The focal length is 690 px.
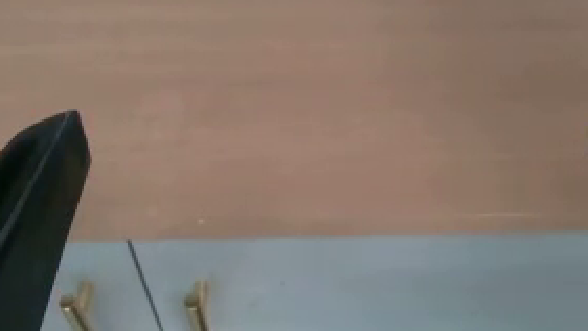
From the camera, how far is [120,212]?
37.3 centimetres

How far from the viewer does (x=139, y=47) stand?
17.96 inches

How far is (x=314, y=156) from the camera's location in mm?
394

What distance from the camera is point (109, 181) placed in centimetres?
38.6

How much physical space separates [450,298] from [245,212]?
0.150 m

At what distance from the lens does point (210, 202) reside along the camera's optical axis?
37.6cm

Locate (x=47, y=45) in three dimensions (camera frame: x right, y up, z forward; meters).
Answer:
(-0.169, 0.083, 0.460)

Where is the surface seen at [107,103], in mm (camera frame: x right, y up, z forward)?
(-117, 39, 424)

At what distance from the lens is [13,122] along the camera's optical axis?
0.416 m

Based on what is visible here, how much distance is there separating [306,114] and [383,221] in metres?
0.088

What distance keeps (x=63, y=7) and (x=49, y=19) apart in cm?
1.5

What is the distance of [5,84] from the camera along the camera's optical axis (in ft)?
1.437

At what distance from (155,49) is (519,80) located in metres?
0.240

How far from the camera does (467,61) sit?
440mm

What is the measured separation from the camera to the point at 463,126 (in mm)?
405

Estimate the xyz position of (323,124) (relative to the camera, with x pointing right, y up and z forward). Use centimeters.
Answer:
(1.8, 2.5, 40.9)

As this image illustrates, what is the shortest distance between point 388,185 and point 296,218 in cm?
5.6
